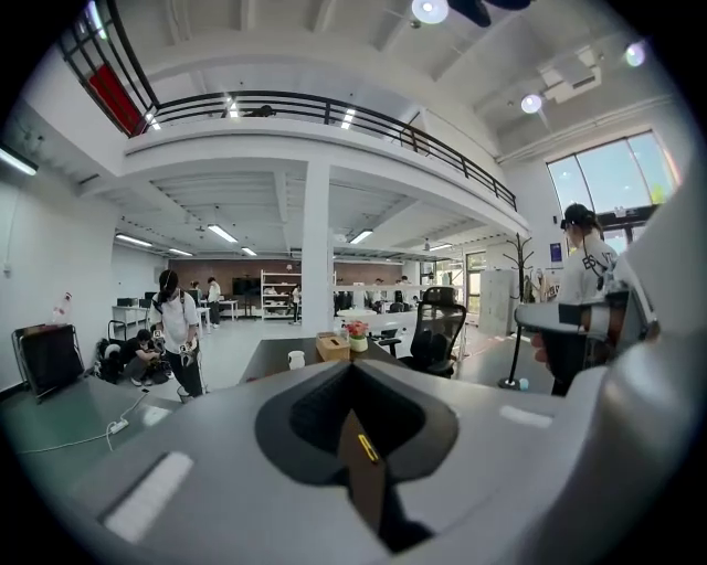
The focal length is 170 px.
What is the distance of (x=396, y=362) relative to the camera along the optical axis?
31.65 inches

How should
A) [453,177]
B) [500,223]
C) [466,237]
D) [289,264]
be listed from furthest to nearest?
[289,264], [466,237], [500,223], [453,177]

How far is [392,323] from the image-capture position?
1.74 metres

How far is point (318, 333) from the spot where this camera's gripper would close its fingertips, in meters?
0.97

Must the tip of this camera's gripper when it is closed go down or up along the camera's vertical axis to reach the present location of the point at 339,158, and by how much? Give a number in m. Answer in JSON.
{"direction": "up", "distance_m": 1.249}

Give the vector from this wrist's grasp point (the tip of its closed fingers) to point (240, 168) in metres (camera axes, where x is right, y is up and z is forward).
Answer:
(-1.058, 1.136, 1.105)

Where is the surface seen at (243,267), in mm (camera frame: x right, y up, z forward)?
(-3616, 500, 5010)

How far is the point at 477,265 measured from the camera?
4.61 metres

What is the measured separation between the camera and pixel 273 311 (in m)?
5.25

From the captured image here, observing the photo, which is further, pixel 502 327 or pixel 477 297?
pixel 477 297

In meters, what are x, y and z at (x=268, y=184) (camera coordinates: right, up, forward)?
(-1.126, 1.339, 1.949)

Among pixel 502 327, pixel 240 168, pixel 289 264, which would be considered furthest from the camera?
pixel 289 264

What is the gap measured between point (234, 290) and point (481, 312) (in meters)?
7.63

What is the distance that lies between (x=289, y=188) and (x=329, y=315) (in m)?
1.89

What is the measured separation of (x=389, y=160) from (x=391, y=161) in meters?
0.03

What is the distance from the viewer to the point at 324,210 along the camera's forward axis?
1.34 m

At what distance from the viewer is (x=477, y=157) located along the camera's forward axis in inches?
113.37

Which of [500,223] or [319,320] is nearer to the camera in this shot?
[319,320]

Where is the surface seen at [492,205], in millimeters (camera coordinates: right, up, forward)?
(2505, 1370, 2286)

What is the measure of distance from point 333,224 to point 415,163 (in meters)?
2.26

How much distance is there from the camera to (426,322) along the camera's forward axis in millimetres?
1384

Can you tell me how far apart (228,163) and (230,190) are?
40.14 inches

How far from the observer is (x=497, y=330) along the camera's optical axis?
3.49 meters

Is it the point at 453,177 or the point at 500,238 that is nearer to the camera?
the point at 453,177

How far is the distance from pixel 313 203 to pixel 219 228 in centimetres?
225.0

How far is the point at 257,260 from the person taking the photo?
511.4cm

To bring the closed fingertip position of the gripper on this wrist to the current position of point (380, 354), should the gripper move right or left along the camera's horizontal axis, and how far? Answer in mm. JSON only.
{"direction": "right", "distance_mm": 160}
